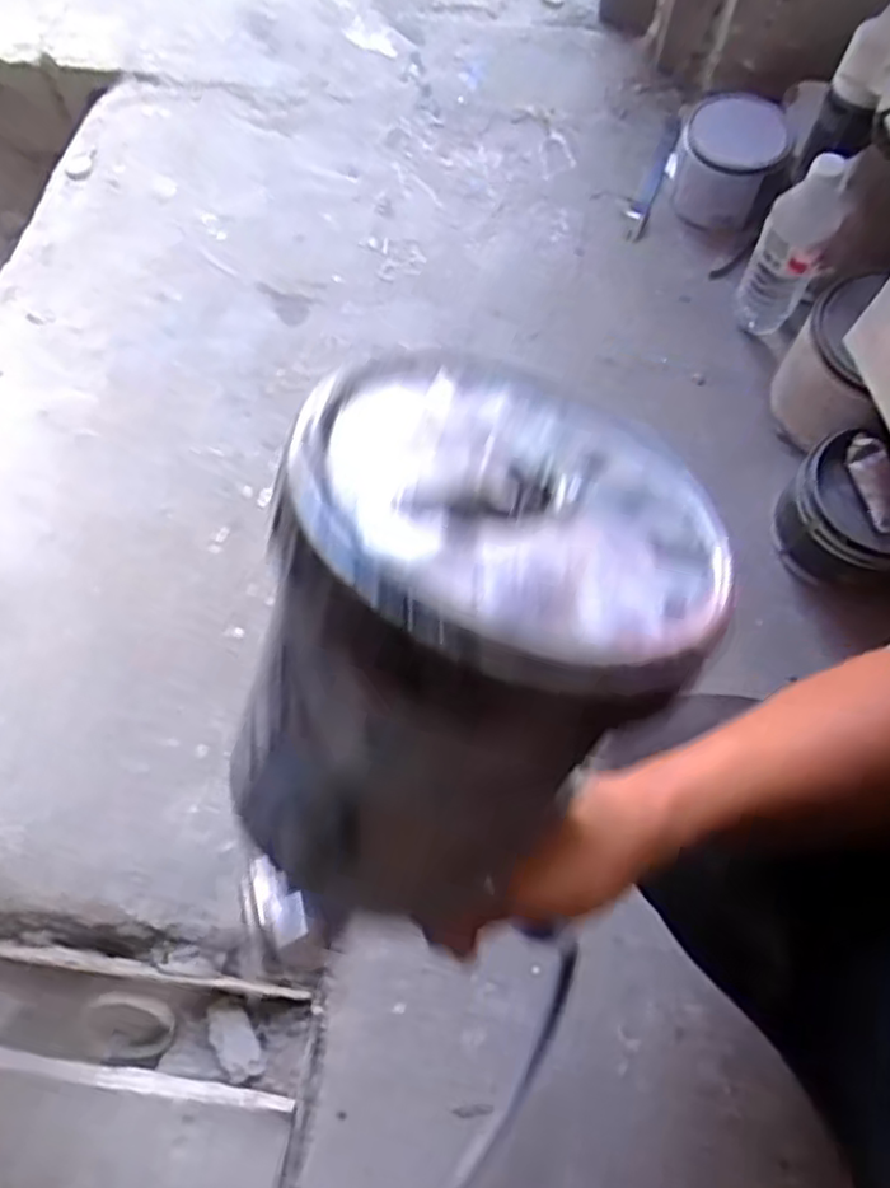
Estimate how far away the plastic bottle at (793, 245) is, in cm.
92.2
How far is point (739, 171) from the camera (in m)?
0.997
